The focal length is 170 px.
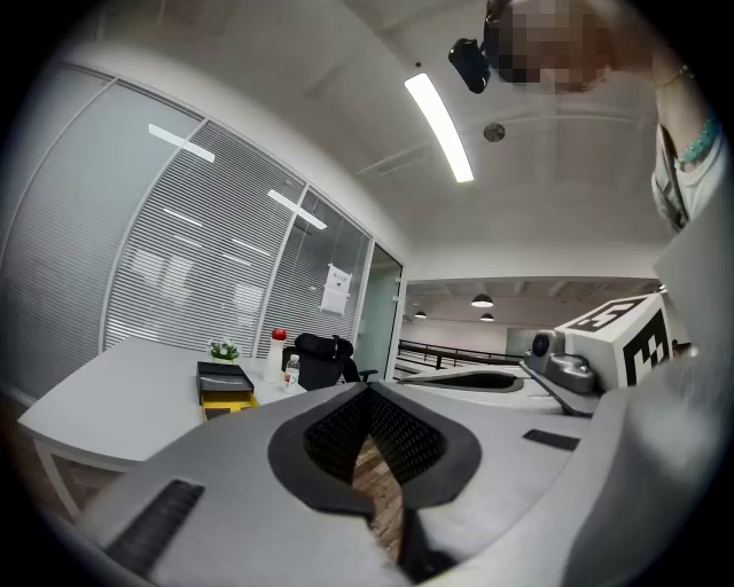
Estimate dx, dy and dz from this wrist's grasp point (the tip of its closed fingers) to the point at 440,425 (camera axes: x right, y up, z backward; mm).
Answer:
(20, 2, 55)

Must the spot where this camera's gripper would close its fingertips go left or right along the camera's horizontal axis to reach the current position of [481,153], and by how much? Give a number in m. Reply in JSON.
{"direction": "right", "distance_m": 1.510}

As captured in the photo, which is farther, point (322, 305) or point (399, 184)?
point (399, 184)

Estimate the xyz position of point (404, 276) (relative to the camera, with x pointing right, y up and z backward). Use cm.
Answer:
(61.3, 30.7, -301.8)

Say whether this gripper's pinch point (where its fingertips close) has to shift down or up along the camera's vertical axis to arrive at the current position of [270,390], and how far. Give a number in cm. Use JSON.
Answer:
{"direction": "down", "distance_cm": 41.3}

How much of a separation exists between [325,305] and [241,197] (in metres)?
1.25

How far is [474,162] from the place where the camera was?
6.247 ft

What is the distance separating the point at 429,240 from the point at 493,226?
44.43 inches

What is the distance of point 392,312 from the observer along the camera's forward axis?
290.3 centimetres

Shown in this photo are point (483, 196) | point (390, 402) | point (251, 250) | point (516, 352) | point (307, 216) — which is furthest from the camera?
point (516, 352)

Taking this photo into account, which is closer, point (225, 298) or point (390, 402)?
point (390, 402)

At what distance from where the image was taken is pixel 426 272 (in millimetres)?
2843

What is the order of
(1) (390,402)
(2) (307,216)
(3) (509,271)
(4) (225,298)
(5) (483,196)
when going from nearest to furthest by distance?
(1) (390,402) → (4) (225,298) → (2) (307,216) → (3) (509,271) → (5) (483,196)

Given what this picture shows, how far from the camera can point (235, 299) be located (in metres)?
1.11

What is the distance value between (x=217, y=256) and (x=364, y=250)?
1653 millimetres

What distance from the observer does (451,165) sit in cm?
149.2

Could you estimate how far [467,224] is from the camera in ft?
8.64

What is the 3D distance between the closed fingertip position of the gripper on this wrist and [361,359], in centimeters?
238.8

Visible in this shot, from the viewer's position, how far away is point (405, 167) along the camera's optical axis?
2.35 meters

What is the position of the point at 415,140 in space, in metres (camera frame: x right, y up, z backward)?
(0.603, 2.021, -1.787)

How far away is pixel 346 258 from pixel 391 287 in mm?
1136

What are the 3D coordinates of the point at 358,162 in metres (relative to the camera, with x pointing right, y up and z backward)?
(-0.160, 1.877, -2.104)

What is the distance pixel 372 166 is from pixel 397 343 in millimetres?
2706

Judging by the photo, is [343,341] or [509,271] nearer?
[343,341]

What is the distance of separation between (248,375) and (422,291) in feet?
14.88

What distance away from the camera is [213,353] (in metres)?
0.69

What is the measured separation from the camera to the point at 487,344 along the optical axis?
172.28 inches
